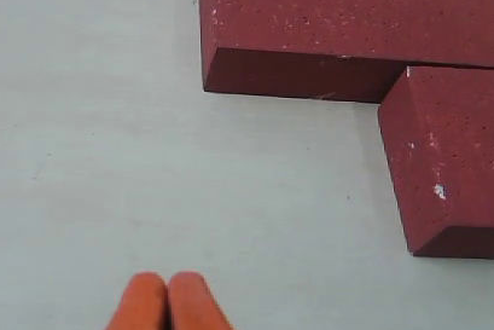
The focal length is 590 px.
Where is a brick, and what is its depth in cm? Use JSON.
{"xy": [464, 131], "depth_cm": 37.8}
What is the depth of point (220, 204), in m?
0.387
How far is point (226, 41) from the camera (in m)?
0.395
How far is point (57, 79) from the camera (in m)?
0.423
